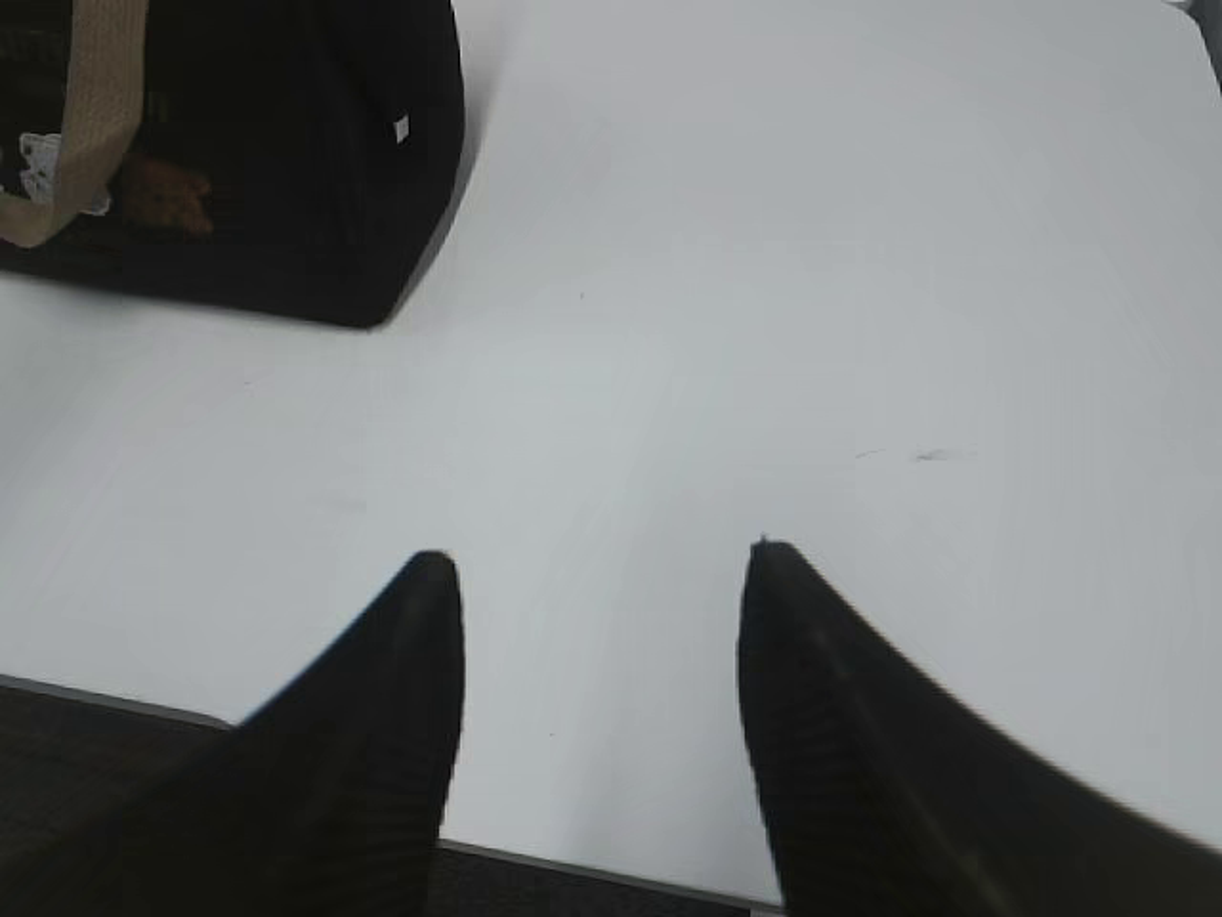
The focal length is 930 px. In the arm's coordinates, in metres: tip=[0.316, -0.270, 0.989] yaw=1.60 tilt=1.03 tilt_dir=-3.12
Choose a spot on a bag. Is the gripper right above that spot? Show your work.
Bag: at (270, 155)
Where the gripper would land: (586, 897)
Offset right in the image ≈ -0.133 m
Offset up in the image ≈ 0.271 m
Image right, in the arm's axes = (cos(yaw), sin(yaw)) = (cos(1.60), sin(1.60)) = (-0.029, 1.000)
Image up, in the arm's axes = (-sin(yaw), cos(yaw)) = (-1.000, -0.029)
Move = offset right × image right + offset up × image up = -0.133 × (-0.029, 1.000) + 0.271 × (-1.000, -0.029) = (-0.267, -0.141) m
New position = tip + move = (0.316, -0.270) + (-0.267, -0.141) = (0.049, -0.411) m
Length of the move = √((-0.267)² + (-0.141)²) = 0.302 m
Lined up (within 0.02 m)? 0.302 ≥ 0.02, so no
